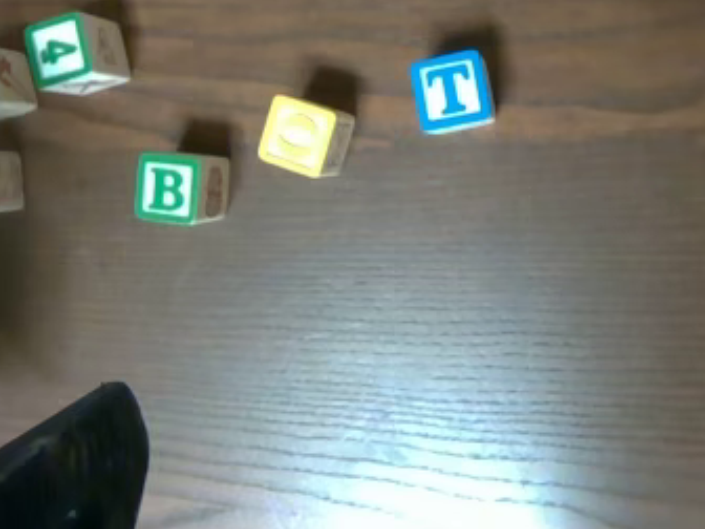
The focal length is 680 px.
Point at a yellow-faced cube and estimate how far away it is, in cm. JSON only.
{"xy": [305, 139], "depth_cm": 29.7}
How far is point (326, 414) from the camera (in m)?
0.33
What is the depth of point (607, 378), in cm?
31.0
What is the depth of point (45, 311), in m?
0.35
